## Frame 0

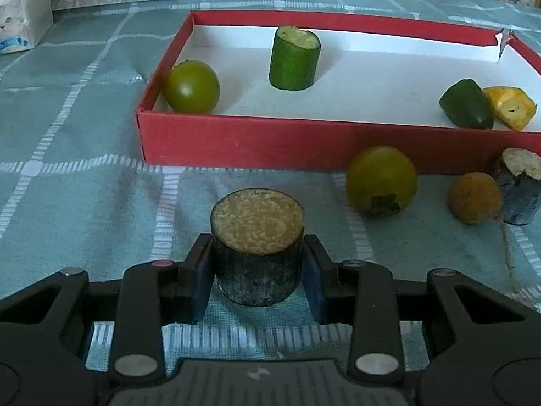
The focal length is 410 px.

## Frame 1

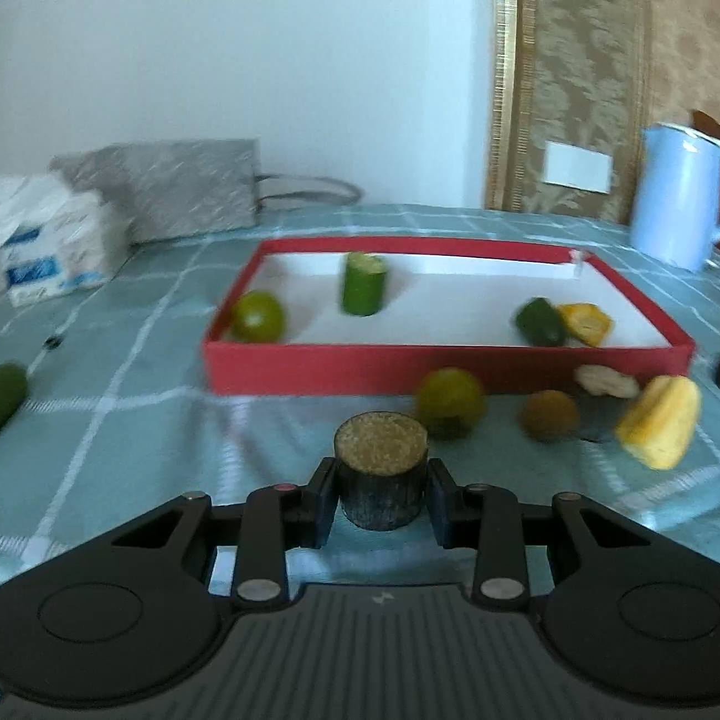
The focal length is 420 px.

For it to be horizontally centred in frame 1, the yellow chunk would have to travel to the left.
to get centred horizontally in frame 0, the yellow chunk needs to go left.
